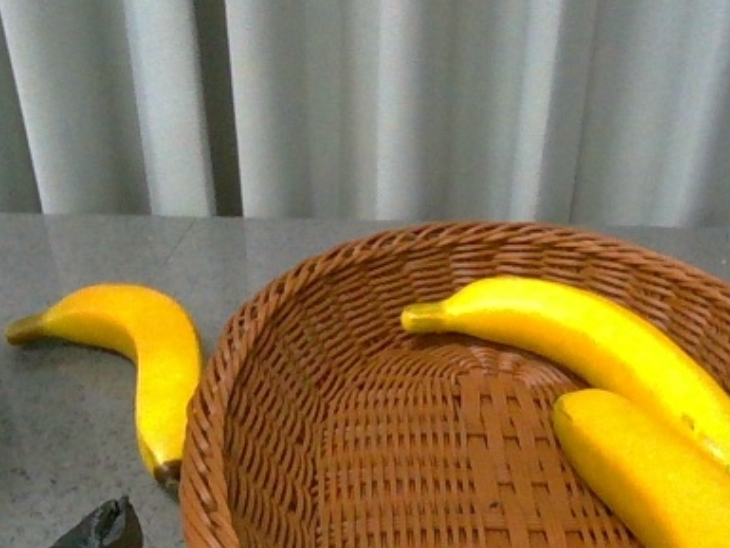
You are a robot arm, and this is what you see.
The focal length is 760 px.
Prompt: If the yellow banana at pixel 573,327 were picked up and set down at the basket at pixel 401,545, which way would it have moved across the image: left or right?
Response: Left.

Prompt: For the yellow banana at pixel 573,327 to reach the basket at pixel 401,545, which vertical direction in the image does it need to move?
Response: Down.

